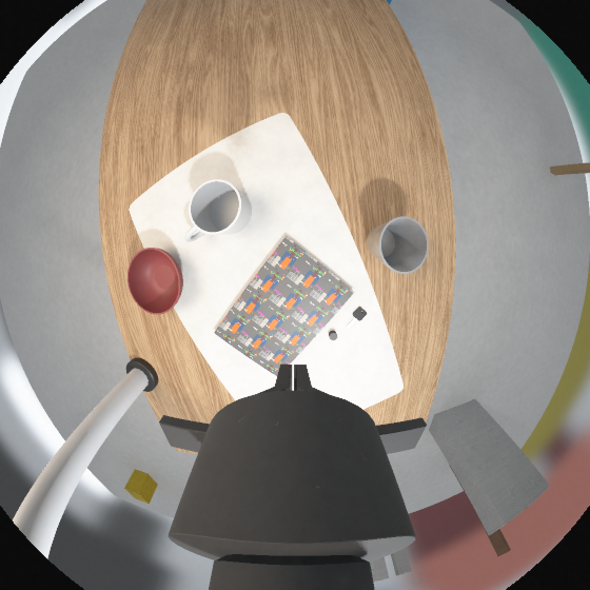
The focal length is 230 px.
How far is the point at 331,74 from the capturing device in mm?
287

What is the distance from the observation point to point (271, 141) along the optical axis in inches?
12.95

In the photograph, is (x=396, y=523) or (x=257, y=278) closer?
(x=396, y=523)

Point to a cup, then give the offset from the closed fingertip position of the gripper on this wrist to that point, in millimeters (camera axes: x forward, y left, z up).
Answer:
[399, 244], offset (223, -185, 137)

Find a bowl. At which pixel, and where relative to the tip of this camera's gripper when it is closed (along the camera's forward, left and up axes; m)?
(155,280), offset (0.248, 0.274, 0.077)

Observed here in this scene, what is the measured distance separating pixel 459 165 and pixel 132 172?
67.53 inches

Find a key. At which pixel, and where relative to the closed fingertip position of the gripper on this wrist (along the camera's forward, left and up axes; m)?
[357, 315], offset (0.271, -0.118, 0.011)

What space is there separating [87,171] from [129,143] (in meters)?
1.51

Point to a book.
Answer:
[283,308]

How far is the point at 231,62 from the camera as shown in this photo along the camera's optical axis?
273 millimetres

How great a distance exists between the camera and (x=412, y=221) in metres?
0.28

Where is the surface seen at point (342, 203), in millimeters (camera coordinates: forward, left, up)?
(360, -82, 157)

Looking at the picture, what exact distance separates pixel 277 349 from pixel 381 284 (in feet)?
0.75

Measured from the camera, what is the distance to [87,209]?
1.07 m

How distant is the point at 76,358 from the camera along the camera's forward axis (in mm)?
1395

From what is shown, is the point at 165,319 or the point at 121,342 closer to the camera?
the point at 165,319

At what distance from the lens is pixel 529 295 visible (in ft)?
4.21

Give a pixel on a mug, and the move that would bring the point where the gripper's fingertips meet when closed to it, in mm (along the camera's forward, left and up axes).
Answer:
[217, 210], offset (219, 133, 196)

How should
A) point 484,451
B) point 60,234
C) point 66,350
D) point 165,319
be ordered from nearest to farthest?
point 165,319 → point 484,451 → point 60,234 → point 66,350

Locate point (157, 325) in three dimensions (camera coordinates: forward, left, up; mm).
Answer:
(414, 291, -64)

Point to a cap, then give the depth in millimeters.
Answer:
(333, 335), 406 millimeters

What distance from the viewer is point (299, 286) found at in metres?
0.38

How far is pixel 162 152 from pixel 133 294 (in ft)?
0.93
